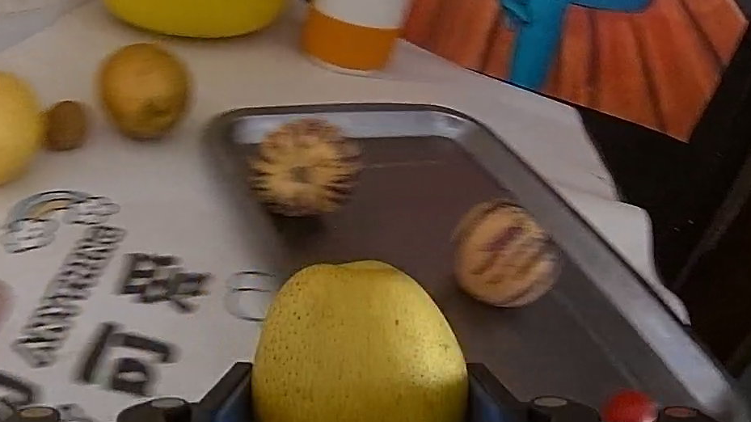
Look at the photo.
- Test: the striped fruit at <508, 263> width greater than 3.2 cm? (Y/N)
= Y
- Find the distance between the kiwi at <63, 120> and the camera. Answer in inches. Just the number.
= 11.2
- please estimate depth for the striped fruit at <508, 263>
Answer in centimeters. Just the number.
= 25.7
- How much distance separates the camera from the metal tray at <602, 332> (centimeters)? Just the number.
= 28.4
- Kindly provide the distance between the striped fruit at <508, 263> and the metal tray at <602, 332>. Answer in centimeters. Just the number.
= 7.5
